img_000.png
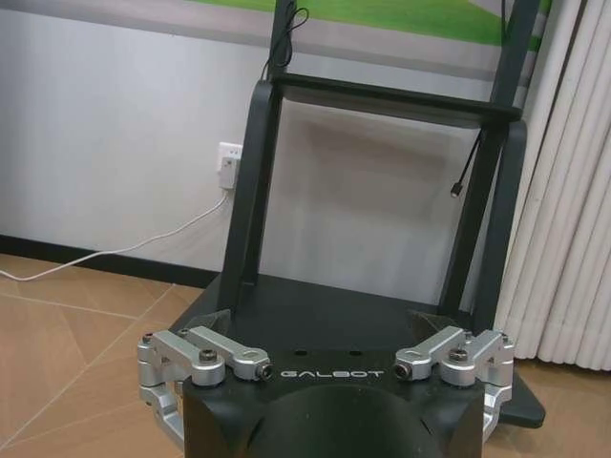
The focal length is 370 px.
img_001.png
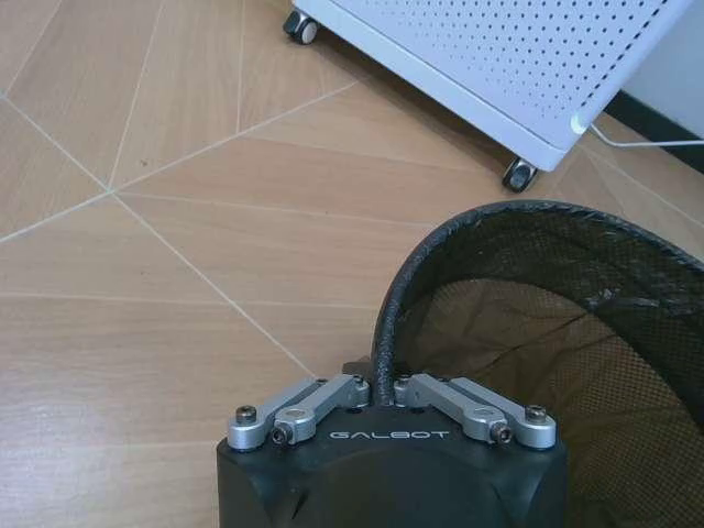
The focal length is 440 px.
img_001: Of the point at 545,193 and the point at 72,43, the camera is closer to the point at 72,43.
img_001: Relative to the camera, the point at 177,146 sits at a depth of 57.2 cm.
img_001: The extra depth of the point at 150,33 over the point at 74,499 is 38.5 cm.
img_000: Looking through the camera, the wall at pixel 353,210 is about 104.2 cm away.
